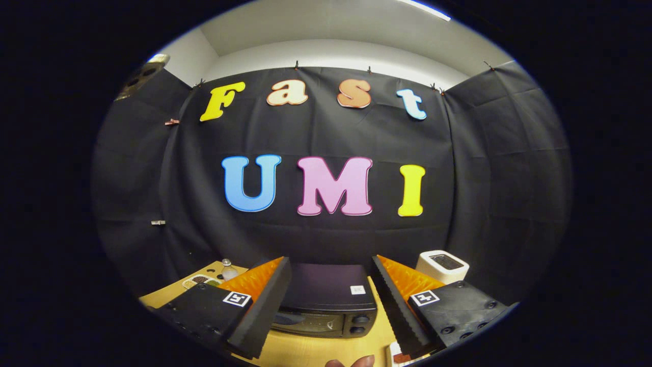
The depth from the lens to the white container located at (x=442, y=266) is 40.3 centimetres.
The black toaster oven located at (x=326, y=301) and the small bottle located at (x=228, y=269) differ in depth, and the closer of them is the black toaster oven.
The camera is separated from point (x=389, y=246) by 80.2 centimetres.
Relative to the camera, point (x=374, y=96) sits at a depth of 82.6 centimetres.
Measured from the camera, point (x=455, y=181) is 83.6 centimetres away.
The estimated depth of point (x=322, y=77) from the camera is 80.4 centimetres.
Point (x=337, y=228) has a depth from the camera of 79.7 centimetres.
